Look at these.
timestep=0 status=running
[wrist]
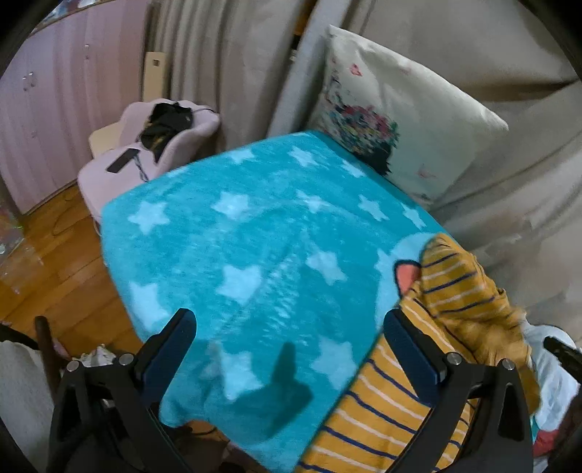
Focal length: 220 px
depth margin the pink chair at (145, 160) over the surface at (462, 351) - 0.467 m.
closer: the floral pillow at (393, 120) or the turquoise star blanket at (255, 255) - The turquoise star blanket.
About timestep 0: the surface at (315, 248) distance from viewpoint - 0.277 m.
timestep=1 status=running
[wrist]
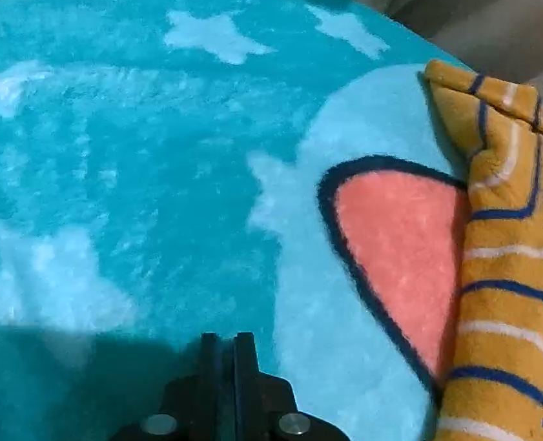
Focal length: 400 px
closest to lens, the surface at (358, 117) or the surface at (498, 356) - The surface at (498, 356).
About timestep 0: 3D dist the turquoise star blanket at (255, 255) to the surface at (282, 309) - 0.068 m.
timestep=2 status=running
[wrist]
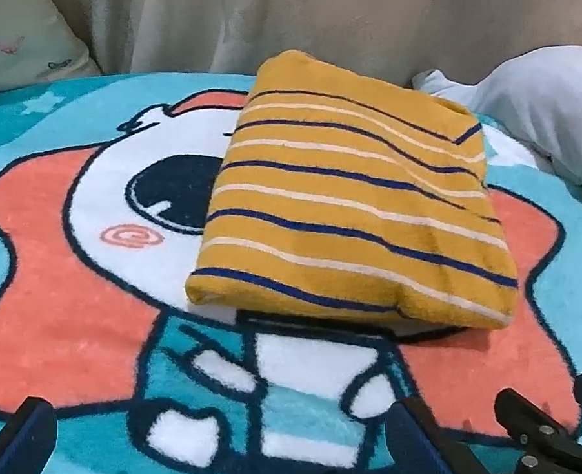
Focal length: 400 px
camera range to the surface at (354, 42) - 0.438 m.
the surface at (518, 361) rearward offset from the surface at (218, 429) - 0.043 m.
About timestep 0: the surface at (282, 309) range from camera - 0.222 m.
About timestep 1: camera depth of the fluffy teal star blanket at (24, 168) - 0.131 m.
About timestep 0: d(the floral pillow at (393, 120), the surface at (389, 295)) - 0.286 m.
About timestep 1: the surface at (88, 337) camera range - 0.112 m.
